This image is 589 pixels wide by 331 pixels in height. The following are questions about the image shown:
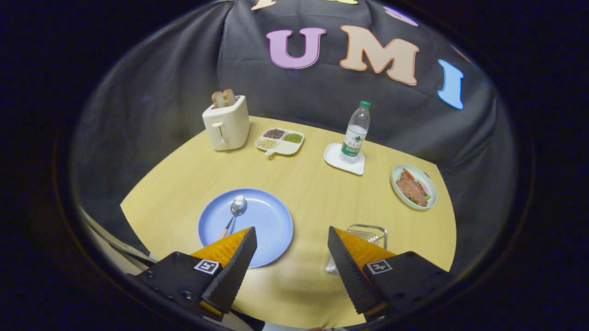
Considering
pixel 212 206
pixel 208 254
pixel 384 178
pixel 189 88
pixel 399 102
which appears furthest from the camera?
pixel 189 88

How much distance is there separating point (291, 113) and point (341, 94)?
0.928ft

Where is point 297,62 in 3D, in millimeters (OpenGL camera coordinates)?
(-2, 572, -511)

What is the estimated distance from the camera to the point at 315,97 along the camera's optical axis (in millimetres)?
622

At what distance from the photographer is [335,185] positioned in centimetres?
40.8

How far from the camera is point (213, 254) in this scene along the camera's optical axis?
0.260ft

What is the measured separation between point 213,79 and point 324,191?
96.2 cm

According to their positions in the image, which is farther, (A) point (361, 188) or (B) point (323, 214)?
(A) point (361, 188)

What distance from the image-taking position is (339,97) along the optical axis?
0.578m

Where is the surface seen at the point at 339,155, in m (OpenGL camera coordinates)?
(0.141, 0.063, -0.491)

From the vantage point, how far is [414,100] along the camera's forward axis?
42.2cm

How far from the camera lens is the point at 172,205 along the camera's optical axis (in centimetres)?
32.2

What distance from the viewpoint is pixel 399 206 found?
0.348 metres

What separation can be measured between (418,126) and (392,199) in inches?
17.66

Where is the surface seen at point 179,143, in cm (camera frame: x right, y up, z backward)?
(-73.6, 20.4, -71.4)

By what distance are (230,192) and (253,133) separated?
363 millimetres

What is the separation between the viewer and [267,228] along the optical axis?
299 mm

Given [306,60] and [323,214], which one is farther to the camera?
[306,60]

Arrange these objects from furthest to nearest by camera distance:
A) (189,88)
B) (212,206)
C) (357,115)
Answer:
(189,88)
(357,115)
(212,206)

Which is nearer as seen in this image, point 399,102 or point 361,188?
point 361,188

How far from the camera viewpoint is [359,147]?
427 mm

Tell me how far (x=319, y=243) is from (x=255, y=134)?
52.2cm

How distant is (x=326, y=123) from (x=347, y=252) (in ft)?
2.315
